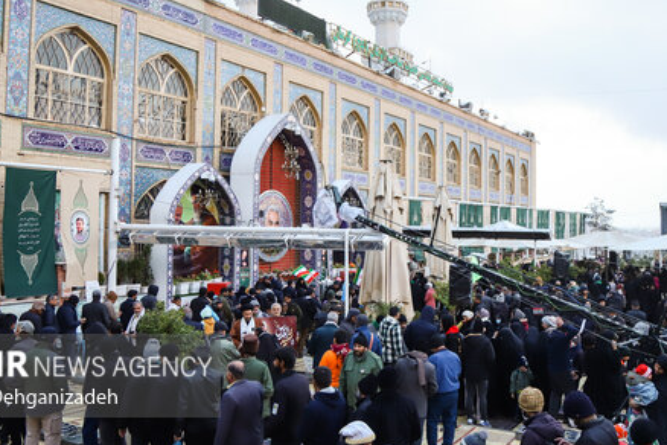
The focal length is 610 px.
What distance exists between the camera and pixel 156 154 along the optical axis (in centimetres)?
1502

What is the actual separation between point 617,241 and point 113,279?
14.1 m

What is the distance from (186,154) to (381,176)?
6.31 meters

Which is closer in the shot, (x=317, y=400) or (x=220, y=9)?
(x=317, y=400)

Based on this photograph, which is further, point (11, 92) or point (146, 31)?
point (146, 31)

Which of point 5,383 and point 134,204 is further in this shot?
point 134,204

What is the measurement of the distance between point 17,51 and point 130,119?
2874mm

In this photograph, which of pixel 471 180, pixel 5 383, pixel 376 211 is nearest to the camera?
pixel 5 383

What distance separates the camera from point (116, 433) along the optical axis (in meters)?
5.80

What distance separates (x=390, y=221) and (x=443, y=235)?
10.9ft

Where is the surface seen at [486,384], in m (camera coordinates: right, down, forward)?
(1.89, 1.99, 7.61)

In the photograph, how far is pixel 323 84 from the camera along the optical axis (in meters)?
20.6

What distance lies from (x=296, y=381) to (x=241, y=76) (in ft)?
44.8

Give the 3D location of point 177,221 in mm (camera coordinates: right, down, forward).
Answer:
(-3674, -30, 14664)

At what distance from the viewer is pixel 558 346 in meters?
7.45

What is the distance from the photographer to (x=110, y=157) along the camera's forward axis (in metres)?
13.9

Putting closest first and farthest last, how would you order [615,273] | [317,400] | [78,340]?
[317,400] < [78,340] < [615,273]

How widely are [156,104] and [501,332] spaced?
35.7ft

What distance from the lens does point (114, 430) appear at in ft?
19.0

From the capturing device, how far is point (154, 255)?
14.2 meters

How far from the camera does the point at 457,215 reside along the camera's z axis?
97.9 feet

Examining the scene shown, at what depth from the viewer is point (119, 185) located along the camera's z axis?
14.0 meters

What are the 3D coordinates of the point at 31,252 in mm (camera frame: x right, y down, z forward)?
(-5721, 550, 11908)
